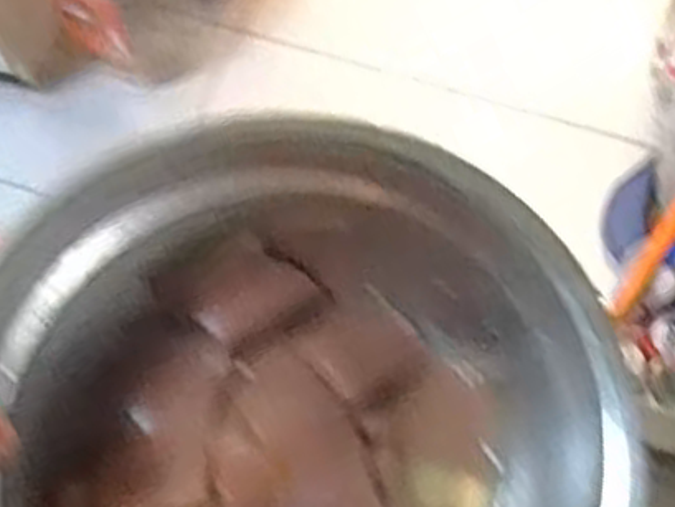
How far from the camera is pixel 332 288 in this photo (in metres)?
0.380

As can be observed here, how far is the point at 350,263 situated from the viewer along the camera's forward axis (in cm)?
37.7

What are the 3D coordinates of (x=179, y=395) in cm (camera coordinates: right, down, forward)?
(-4.9, 4.5, 36.8)

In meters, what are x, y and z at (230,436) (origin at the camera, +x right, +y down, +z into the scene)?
(-0.033, 0.057, 0.365)

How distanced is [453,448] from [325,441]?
0.041m

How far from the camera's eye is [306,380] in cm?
37.5

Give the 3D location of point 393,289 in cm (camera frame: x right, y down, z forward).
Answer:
(1.9, 1.2, 38.0)

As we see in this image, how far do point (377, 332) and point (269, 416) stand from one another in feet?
0.145

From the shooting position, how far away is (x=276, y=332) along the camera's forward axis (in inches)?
14.86

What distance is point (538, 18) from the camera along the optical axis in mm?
1714

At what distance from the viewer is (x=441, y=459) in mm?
373

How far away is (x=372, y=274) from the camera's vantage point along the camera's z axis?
0.378m

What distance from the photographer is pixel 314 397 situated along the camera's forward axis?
373 mm

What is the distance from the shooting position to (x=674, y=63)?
1.359m
